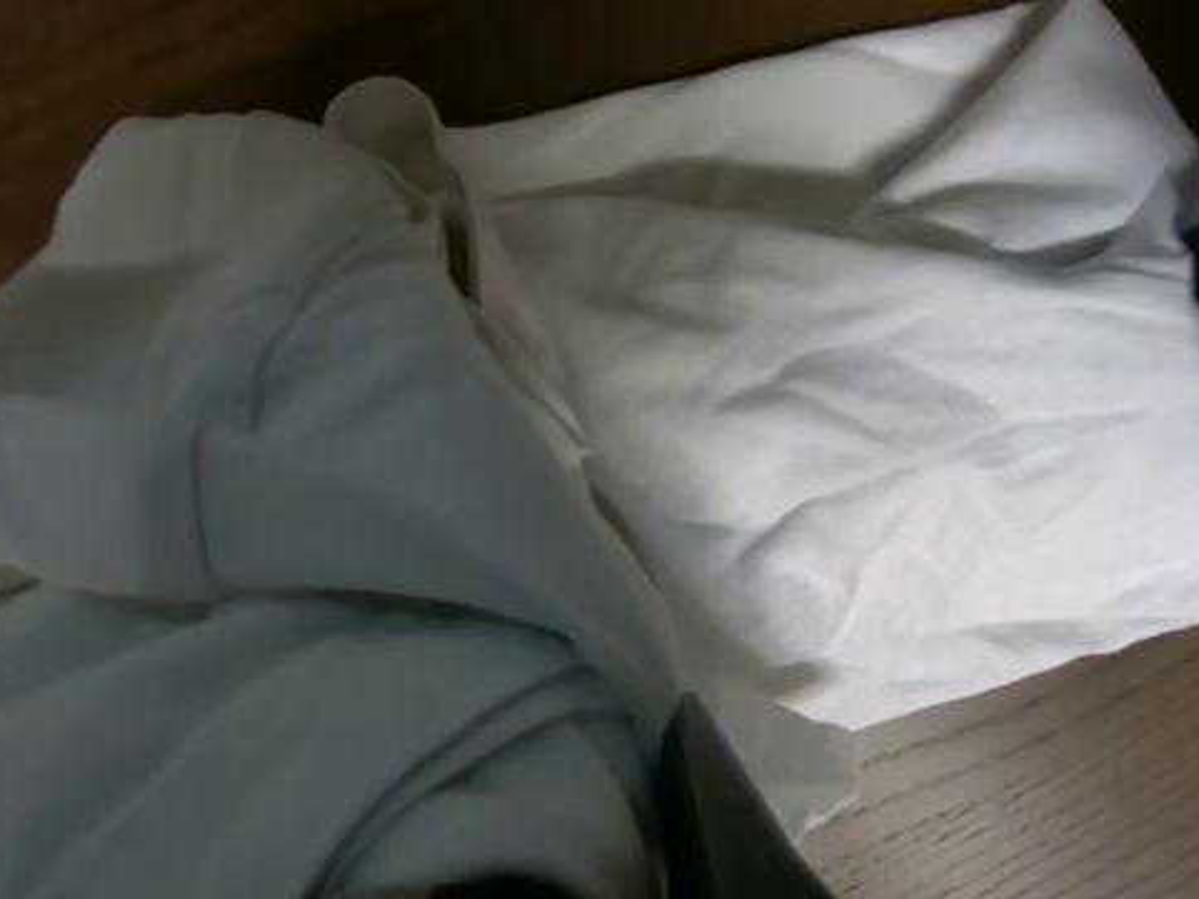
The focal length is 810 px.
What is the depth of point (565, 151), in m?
0.219
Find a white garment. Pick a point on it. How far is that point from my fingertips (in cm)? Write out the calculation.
Where the fingertips would meet: at (621, 737), depth ≈ 9.5 cm
White garment: at (905, 395), depth ≈ 20.2 cm
Forward = object depth - fingertip depth = 20.2 - 9.5 = 10.7 cm
Right of the fingertips ≈ 7.0 cm
Down from the fingertips ≈ -4.7 cm
Straight-line distance = √(forward² + right² + down²) = √(10.7² + 7.0² + (-4.7)²) = 13.6 cm
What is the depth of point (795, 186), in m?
0.217
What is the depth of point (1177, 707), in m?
0.242
